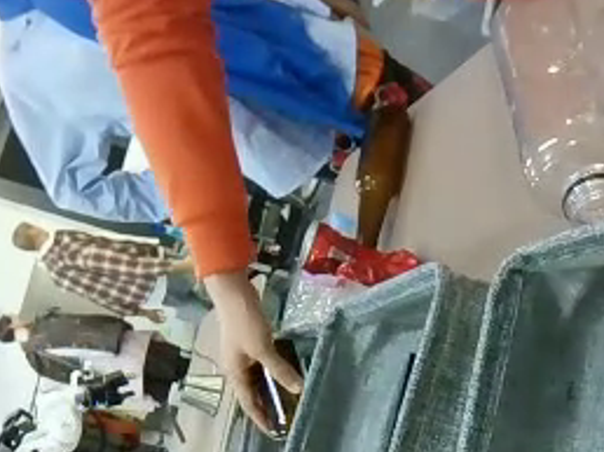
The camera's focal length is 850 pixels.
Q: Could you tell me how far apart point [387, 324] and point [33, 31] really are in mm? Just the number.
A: 884
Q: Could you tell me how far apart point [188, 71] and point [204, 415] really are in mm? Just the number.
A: 1995
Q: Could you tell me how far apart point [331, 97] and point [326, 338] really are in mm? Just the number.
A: 627
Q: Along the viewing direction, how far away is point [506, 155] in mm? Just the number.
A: 741
